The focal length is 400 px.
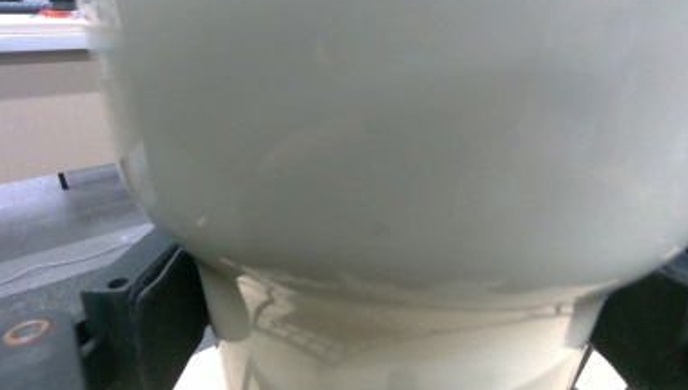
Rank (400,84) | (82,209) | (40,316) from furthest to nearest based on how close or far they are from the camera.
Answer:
(82,209), (40,316), (400,84)

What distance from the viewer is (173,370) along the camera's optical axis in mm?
76

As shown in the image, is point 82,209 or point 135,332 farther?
point 82,209

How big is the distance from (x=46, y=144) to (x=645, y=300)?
143.9 centimetres

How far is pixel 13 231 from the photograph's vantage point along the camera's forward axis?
1.469 meters

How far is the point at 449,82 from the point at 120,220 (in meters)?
1.767

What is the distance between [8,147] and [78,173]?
83.2cm

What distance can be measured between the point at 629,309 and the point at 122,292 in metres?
0.090

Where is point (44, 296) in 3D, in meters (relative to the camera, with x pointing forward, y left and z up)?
(1.208, 0.905, -0.308)

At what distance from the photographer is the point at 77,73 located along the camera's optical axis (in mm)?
1122

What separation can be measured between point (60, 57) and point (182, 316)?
1.309 m

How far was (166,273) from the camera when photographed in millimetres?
73

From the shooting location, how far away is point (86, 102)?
1.170m

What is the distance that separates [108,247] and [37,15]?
2.473ft

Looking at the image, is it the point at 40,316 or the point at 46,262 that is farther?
the point at 46,262

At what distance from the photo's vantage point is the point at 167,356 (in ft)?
0.244

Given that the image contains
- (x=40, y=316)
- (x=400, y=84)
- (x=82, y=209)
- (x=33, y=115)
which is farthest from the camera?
(x=82, y=209)

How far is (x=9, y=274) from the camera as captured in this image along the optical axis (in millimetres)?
1274

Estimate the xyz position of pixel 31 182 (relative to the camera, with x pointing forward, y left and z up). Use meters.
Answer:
(1.782, 1.393, 0.057)

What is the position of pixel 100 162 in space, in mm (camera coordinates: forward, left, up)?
(1268, 774, 104)

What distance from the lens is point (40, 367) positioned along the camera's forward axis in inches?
2.15

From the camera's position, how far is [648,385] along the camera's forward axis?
0.070 meters

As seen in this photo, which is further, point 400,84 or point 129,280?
point 129,280
